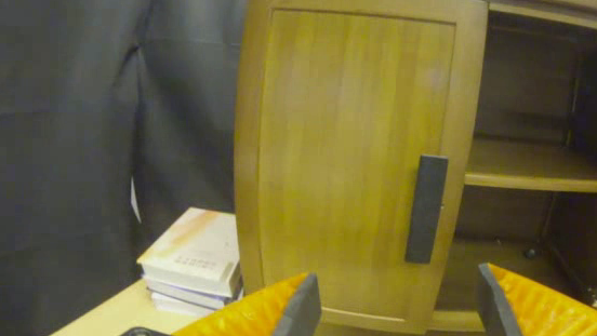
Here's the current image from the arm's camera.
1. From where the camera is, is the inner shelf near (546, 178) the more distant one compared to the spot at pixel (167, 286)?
no
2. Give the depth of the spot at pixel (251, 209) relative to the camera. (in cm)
Roughly 48.7 centimetres from the viewpoint.
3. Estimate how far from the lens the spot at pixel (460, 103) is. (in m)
Maybe 0.348 metres.
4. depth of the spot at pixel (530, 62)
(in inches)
I'd say 23.0 inches.
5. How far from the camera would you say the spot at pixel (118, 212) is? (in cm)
About 95.0 centimetres from the camera.
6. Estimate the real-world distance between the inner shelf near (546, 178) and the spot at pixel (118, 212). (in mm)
About 1060 millimetres, straight-line.
